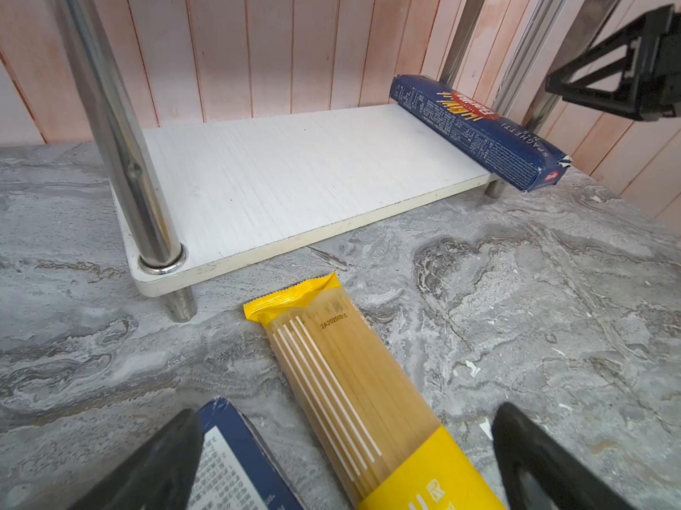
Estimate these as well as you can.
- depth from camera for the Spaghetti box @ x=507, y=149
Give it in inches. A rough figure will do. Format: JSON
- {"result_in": 14}
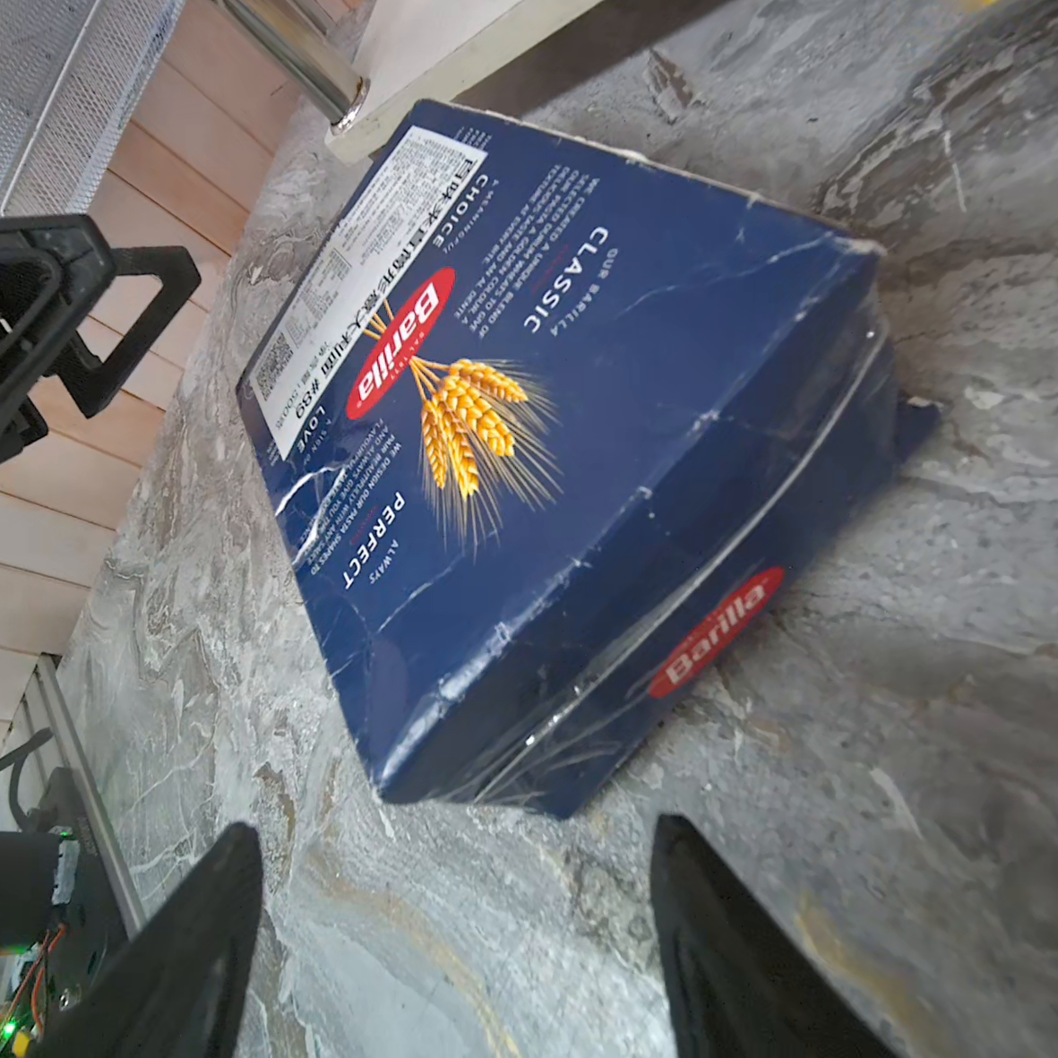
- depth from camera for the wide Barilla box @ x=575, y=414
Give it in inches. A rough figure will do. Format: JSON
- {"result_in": 5}
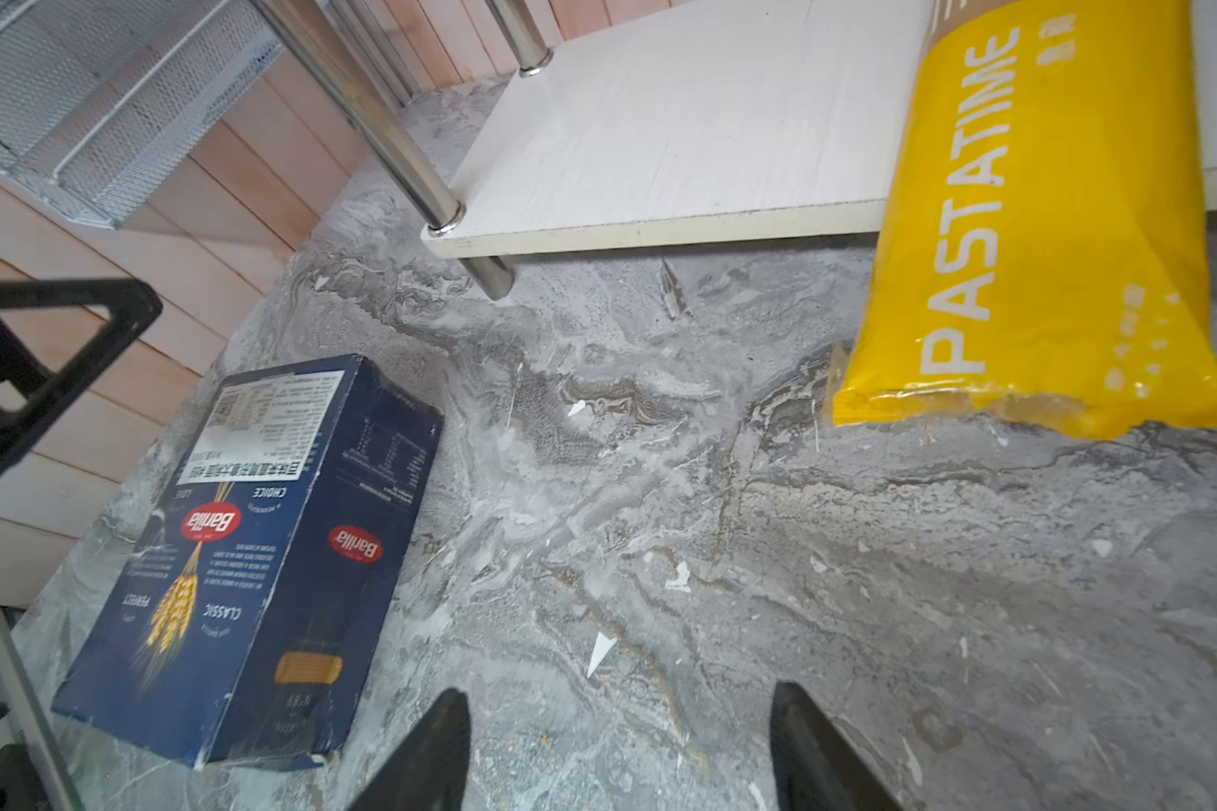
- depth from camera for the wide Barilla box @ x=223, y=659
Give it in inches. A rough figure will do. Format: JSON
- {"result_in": 9}
